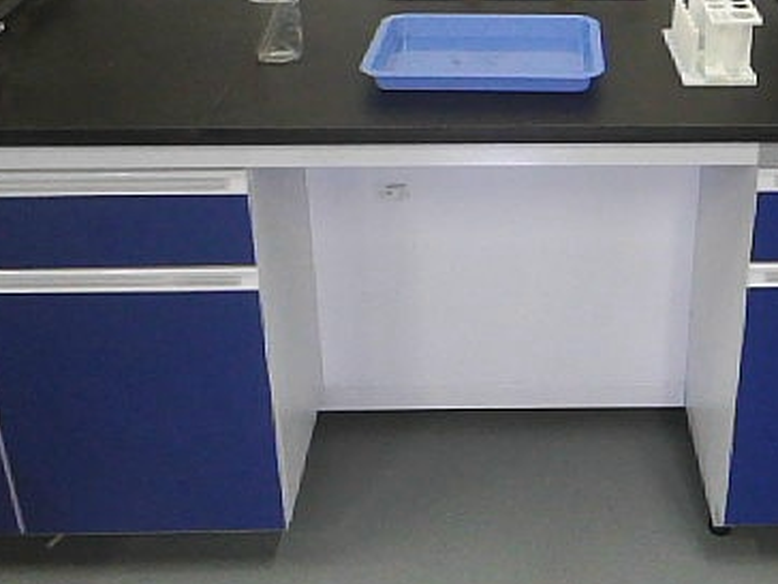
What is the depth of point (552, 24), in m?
1.579
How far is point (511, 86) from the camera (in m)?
1.412
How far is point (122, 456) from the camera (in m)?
1.576
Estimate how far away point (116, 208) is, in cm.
140.1
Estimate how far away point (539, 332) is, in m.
1.894
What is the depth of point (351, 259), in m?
1.816
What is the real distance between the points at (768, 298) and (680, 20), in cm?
41.9
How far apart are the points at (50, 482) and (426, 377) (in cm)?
63.6
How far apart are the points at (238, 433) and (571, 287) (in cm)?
60.9
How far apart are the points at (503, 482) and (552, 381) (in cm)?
20.0
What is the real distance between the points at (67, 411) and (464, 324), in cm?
65.6
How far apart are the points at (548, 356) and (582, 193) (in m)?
0.345
